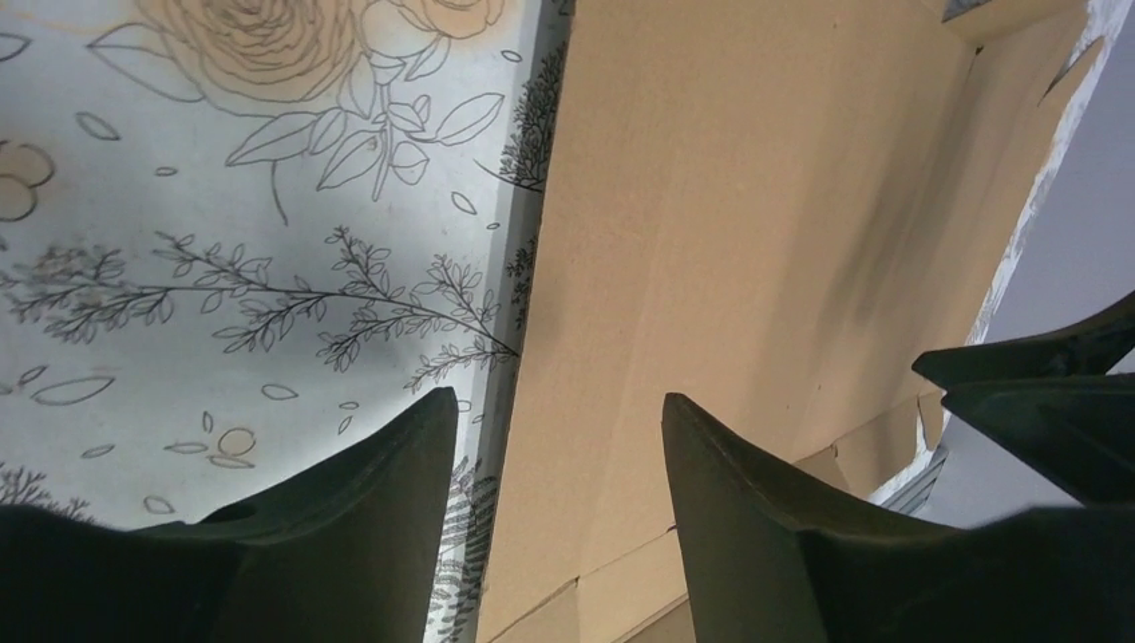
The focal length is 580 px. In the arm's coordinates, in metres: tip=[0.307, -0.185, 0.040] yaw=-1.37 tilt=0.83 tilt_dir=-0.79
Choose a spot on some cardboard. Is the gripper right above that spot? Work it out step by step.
Cardboard: pixel (802, 146)
Going straight down, the gripper lands at: (492, 356)
Offset right in the image ≈ 0.155 m
Offset up in the image ≈ 0.045 m
Image right, in the arm's axes = (cos(yaw), sin(yaw)) = (cos(-1.37), sin(-1.37)) = (0.199, -0.980)
Image up, in the arm's axes = (-sin(yaw), cos(yaw)) = (0.980, 0.199)
Move = offset right × image right + offset up × image up = 0.155 × (0.199, -0.980) + 0.045 × (0.980, 0.199) = (0.075, -0.143) m
New position = tip + move = (0.307, -0.185) + (0.075, -0.143) = (0.382, -0.328) m
Length of the move = √(0.075² + (-0.143)²) = 0.161 m
Lined up (within 0.02 m)? 0.161 ≥ 0.02, so no
